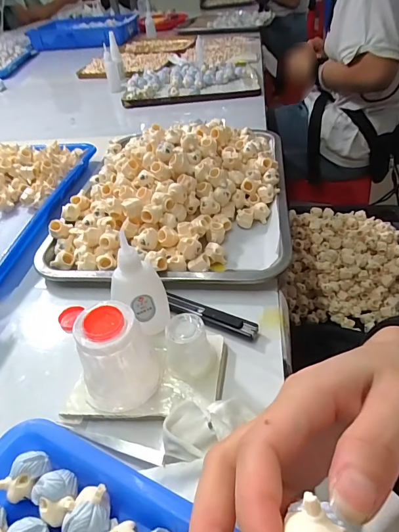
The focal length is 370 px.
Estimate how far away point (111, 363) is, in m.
0.23
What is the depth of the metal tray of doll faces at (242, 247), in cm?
45.2
